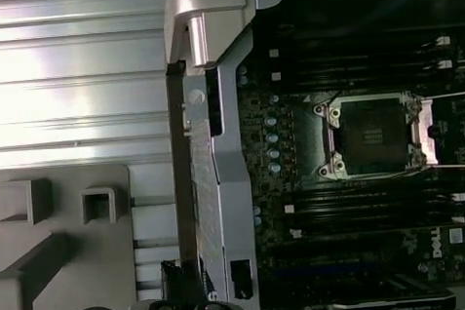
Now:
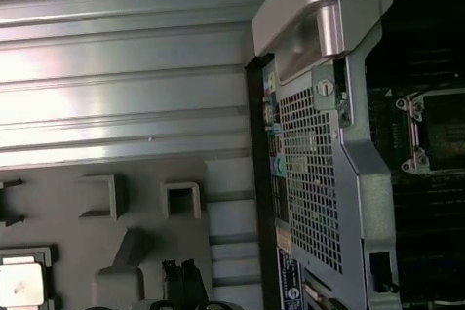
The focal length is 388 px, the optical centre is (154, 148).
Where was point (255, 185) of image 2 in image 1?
[175, 190]
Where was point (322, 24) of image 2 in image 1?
[192, 35]
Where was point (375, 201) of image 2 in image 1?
[235, 209]
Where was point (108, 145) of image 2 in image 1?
[38, 150]
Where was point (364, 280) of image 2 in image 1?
[225, 287]
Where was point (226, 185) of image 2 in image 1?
[152, 190]
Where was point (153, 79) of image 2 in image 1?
[79, 85]
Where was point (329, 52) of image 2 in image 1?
[198, 62]
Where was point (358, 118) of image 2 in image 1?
[228, 127]
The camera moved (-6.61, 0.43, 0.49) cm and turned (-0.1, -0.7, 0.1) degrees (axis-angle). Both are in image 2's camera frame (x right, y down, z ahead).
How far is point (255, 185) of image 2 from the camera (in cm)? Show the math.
Same point in image 1: (175, 190)
Lens distortion: small
With the camera's turn undone = (175, 190) rotated by (0.1, 0.7, -0.1) degrees = (180, 189)
Shift in x = 180 - 255 = -75 px
Pixels from centre = 180 - 154 = 26 px
Depth = (focal length * move right - pixels from centre * move ahead) / shift = (388 * (-6.61) - 26 * 0.49) / (-75) = (-2564.68 - 12.74) / (-75) = -2577.42 / (-75) = 34.4 cm
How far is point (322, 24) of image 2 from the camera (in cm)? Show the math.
Same point in image 1: (192, 35)
Lens distortion: small
With the camera's turn undone = (192, 35) rotated by (0.1, 0.7, -0.1) degrees = (197, 34)
Shift in x = 197 - 322 = -125 px
Pixels from centre = 197 - 154 = 43 px
Depth = (focal length * move right - pixels from centre * move ahead) / shift = (388 * (-6.61) - 43 * 0.49) / (-125) = (-2564.68 - 21.07) / (-125) = -2585.75 / (-125) = 20.7 cm
